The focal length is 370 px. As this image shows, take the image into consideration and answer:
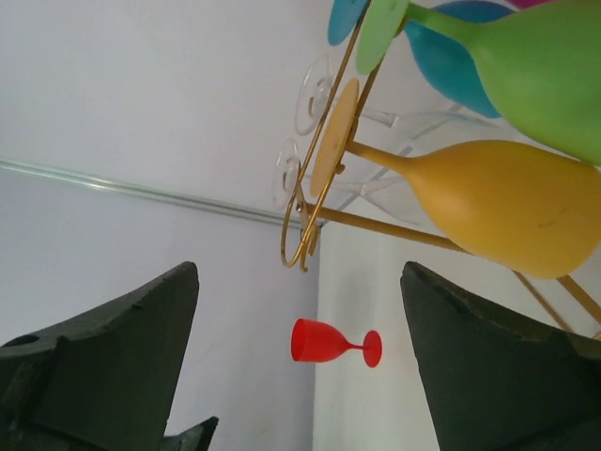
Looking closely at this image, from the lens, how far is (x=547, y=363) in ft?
0.201

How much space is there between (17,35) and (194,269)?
0.694 meters

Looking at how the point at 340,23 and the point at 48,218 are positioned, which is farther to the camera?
the point at 48,218

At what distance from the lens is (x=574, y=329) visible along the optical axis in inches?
15.63

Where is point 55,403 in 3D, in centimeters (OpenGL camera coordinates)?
(-4.3, -3.1, -6.3)

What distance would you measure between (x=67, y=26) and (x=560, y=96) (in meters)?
0.674

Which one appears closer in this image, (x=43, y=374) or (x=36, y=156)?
(x=43, y=374)

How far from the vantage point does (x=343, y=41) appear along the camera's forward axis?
0.262 m

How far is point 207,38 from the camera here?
577 millimetres

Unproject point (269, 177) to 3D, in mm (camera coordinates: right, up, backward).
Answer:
(-90, 125, -958)

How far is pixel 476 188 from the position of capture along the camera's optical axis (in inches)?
8.32

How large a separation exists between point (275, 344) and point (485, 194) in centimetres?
93.7

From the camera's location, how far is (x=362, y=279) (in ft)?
2.807

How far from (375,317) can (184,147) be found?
57.5cm

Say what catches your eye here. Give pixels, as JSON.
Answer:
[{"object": "orange glass", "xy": [498, 207]}]

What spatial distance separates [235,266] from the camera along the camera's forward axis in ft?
3.577

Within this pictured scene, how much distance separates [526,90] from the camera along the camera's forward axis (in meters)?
0.196

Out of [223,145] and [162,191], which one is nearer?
[223,145]
